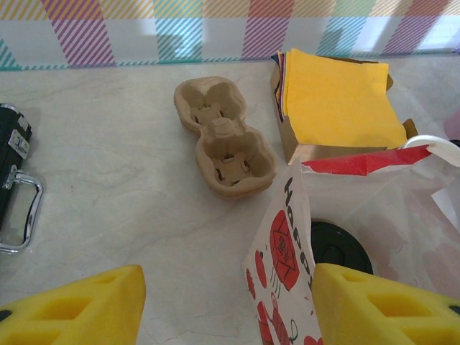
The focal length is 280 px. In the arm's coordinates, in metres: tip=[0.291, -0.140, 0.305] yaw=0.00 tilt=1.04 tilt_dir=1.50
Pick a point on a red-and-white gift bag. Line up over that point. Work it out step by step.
Red-and-white gift bag: pixel (376, 195)
Spot straight below the gripper: (196, 337)
Gap right in the image ≈ 0.148 m
Gap up in the image ≈ 0.100 m
Image right, in the arm's axes = (cos(yaw), sin(yaw)) = (cos(0.00), sin(0.00)) = (1.000, 0.000)
Image up, in the arm's axes = (-sin(yaw), cos(yaw)) = (0.000, 1.000)
Move = gap right × image right + gap up × image up = 0.148 × (1.000, 0.000) + 0.100 × (0.000, 1.000) = (0.148, 0.100) m
Target = tip + move = (0.291, -0.140) + (0.148, 0.100) = (0.439, -0.040) m
Length of the move = √(0.148² + 0.100²) = 0.179 m
Already lined up (within 0.02 m)? 0.179 ≥ 0.02, so no
